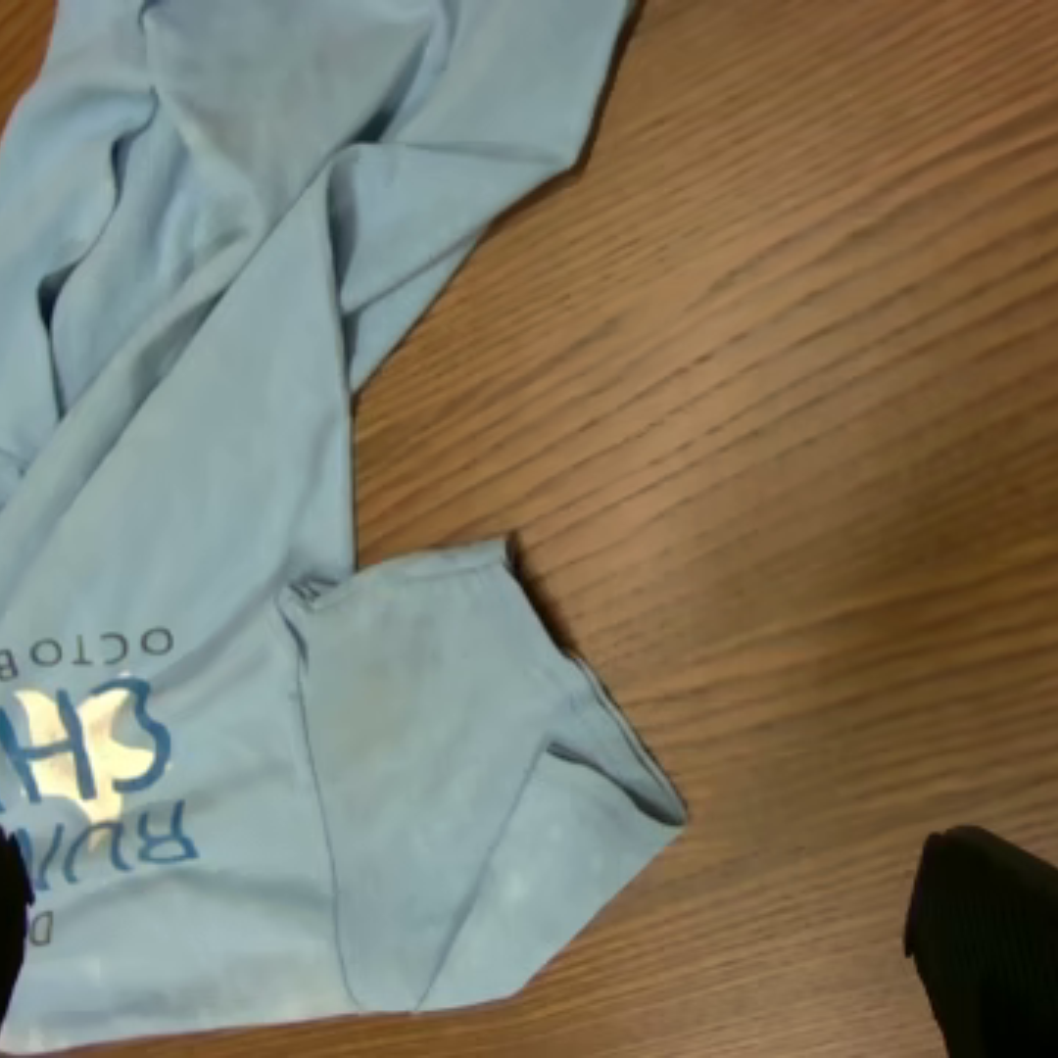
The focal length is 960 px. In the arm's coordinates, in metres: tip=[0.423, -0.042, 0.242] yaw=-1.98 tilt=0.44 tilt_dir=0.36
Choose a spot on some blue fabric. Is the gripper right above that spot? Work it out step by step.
Blue fabric: pixel (330, 794)
Spot straight below the gripper: (698, 545)
Error right in the picture ≈ -0.144 m
Error up in the picture ≈ -0.110 m
Picture right, in the arm's axes = (cos(yaw), sin(yaw)) = (cos(-1.98), sin(-1.98)) = (-0.398, -0.917)
Picture up, in the arm's axes = (-sin(yaw), cos(yaw)) = (0.917, -0.398)
Move = error right × picture right + error up × picture up = -0.144 × (-0.398, -0.917) + (-0.110) × (0.917, -0.398) = (-0.044, 0.176) m
Target = tip + move = (0.423, -0.042) + (-0.044, 0.176) = (0.379, 0.134) m
Length of the move = √((-0.044)² + 0.176²) = 0.181 m
Lined up (within 0.02 m)? 0.181 ≥ 0.02, so no
